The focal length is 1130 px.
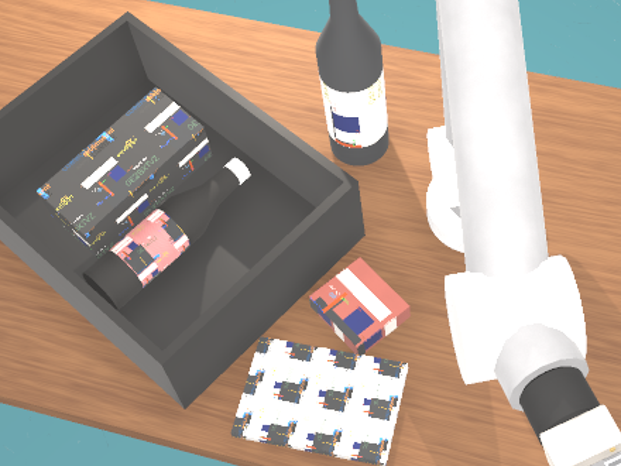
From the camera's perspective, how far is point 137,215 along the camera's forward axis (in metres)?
1.34

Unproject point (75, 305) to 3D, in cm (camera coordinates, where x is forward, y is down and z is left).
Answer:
(135.4, 8.5, 27.5)

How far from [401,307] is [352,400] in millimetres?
121

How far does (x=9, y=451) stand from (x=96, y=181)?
84.1 centimetres

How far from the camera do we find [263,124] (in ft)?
4.42

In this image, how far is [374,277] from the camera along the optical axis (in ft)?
4.33

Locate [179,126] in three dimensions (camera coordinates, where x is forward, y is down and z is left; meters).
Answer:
(1.330, -0.124, 0.151)

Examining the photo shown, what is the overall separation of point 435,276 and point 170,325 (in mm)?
318

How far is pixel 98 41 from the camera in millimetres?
1432

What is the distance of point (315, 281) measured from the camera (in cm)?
135.5

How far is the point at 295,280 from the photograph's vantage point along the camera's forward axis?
1.31 metres

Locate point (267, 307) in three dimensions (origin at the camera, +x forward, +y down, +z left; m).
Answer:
(1.297, 0.084, 0.049)

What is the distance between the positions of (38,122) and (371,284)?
47.0 cm

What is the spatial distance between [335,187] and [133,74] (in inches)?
14.39

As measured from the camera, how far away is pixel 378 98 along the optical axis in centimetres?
134.4

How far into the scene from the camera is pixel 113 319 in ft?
4.02

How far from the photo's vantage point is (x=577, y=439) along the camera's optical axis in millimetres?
856
